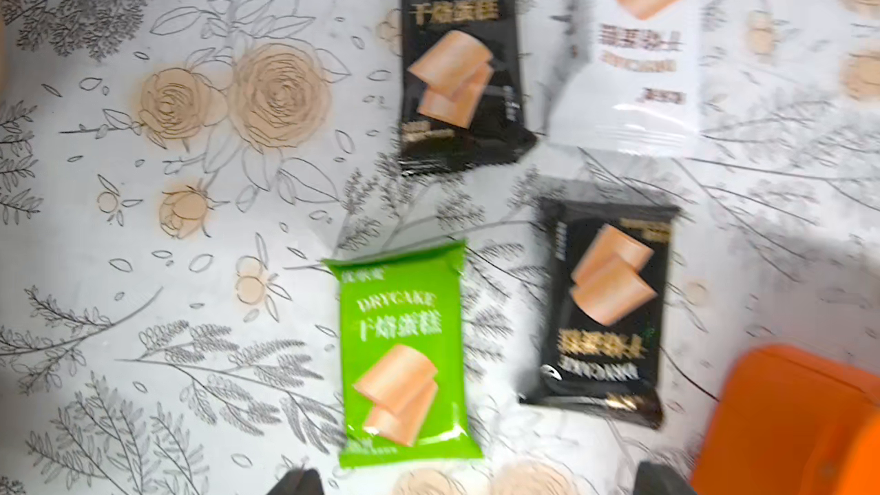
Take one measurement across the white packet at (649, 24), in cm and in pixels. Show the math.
Physical span ≈ 4.6 cm
Edge pixels: (574, 16), (700, 31)
Span in the image = sqrt((700 - 574)^2 + (31 - 16)^2) = 127 px
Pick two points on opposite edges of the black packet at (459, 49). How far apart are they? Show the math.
Physical span ≈ 4.2 cm
Edge pixels: (402, 52), (518, 46)
Span in the image = sqrt((518 - 402)^2 + (52 - 46)^2) = 116 px
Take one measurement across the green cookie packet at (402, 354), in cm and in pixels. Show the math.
Physical span ≈ 4.4 cm
Edge pixels: (341, 360), (462, 350)
Span in the image = sqrt((462 - 341)^2 + (360 - 350)^2) = 121 px
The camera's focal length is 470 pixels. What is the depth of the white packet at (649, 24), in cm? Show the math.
Depth = focal length * physical span / span in the image = 470 * 4.6 / 127 = 17.0 cm
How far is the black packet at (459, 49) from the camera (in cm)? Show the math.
Depth = focal length * physical span / span in the image = 470 * 4.2 / 116 = 17.0 cm
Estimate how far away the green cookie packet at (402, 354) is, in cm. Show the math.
Depth = focal length * physical span / span in the image = 470 * 4.4 / 121 = 17.1 cm
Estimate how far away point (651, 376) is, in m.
0.168
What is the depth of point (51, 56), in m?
0.182
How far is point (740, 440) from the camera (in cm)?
16.3
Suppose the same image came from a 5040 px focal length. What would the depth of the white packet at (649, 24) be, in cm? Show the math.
Depth = focal length * physical span / span in the image = 5040 * 4.6 / 127 = 182.6 cm
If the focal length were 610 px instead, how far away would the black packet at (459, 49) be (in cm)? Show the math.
Depth = focal length * physical span / span in the image = 610 * 4.2 / 116 = 22.1 cm
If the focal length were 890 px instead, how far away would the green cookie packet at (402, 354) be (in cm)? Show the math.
Depth = focal length * physical span / span in the image = 890 * 4.4 / 121 = 32.4 cm
